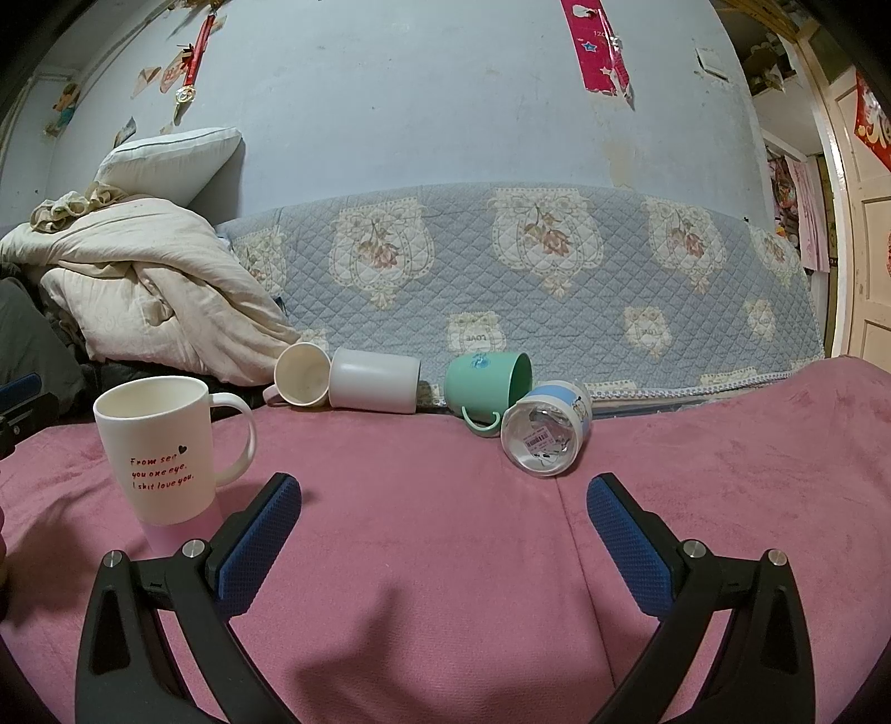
In the image, the pink cover located at [431, 586] is, relative to the quilted floral cover located at [629, 295], on the left.
The horizontal direction the quilted floral cover located at [629, 295] must move in the image to reach the white mug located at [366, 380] is left.
versus the pink cover located at [431, 586], the quilted floral cover located at [629, 295] in camera depth: farther
the white mug is the destination; in depth from the camera, the pink cover located at [431, 586] goes farther
